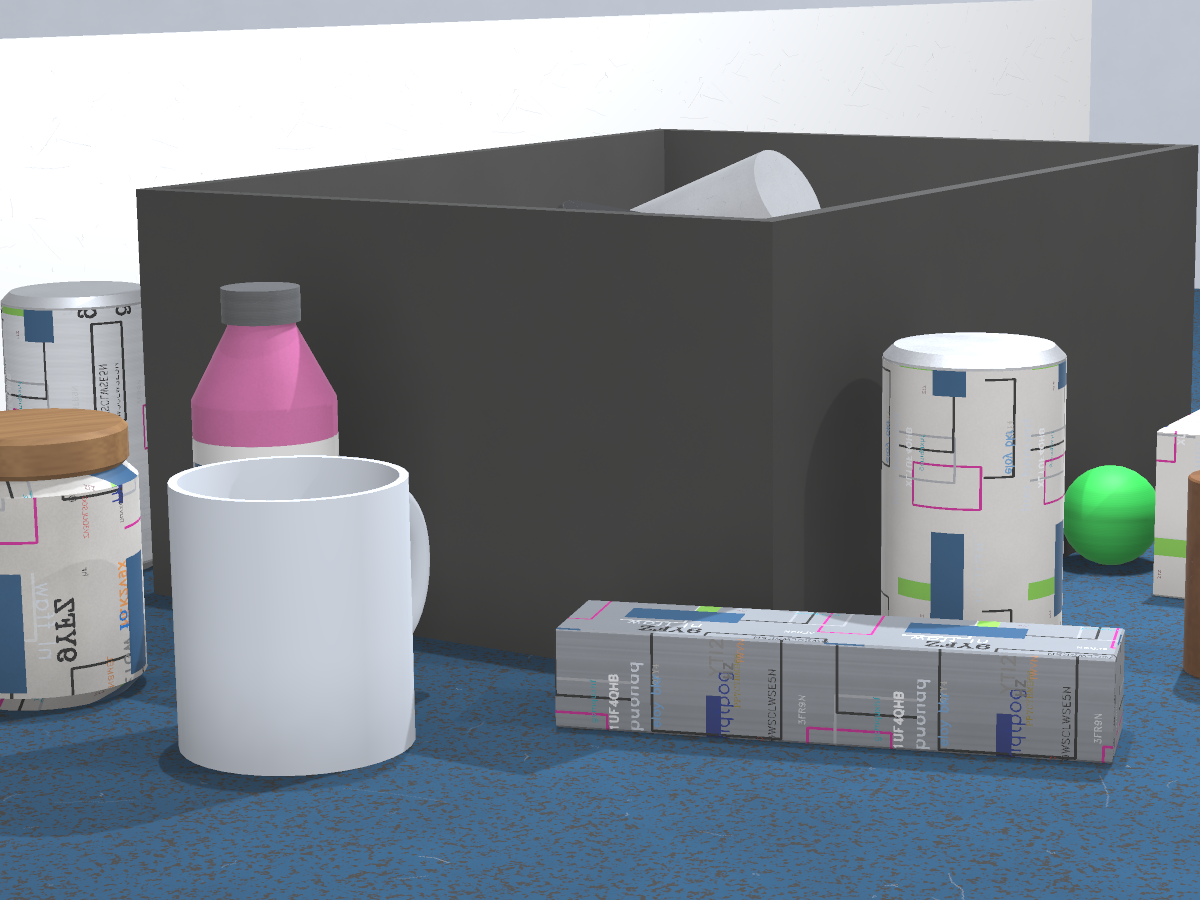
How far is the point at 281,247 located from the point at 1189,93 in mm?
3146

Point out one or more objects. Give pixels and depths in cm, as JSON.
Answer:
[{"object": "box", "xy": [843, 679], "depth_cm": 89.1}, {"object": "can", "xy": [973, 478], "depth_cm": 94.1}]

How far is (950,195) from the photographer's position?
1.042 m

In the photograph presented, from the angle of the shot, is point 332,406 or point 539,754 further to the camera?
point 332,406

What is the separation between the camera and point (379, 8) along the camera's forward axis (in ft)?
13.452

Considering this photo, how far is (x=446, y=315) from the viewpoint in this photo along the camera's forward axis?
1014 millimetres

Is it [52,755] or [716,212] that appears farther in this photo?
[716,212]

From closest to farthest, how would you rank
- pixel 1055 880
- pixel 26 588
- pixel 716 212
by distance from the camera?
pixel 1055 880
pixel 26 588
pixel 716 212

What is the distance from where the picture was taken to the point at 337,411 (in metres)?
1.021

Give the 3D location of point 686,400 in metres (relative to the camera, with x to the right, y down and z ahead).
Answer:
(0.031, -0.018, 0.960)

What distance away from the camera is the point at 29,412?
98.7 centimetres

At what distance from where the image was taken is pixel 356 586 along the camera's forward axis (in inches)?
34.19

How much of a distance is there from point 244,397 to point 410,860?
0.851 ft

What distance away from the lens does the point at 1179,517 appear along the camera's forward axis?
1085 millimetres

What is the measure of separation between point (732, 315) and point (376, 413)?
16.9 cm

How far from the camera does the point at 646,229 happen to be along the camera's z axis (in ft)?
3.143

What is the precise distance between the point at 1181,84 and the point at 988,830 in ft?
10.968

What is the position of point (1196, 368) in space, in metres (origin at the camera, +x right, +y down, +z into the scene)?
(0.375, -0.051, 1.681)
